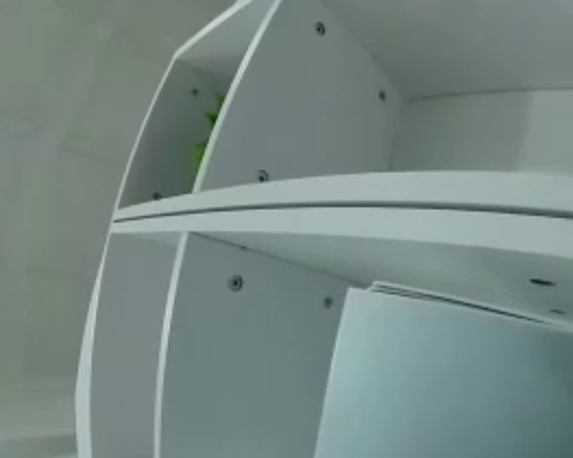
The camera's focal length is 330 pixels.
depth at the shelf board located at x=399, y=214: 14 cm
camera-to-panel located at x=473, y=446 distance: 4 cm
relative depth point x=303, y=188 wrt point x=556, y=240: 11 cm
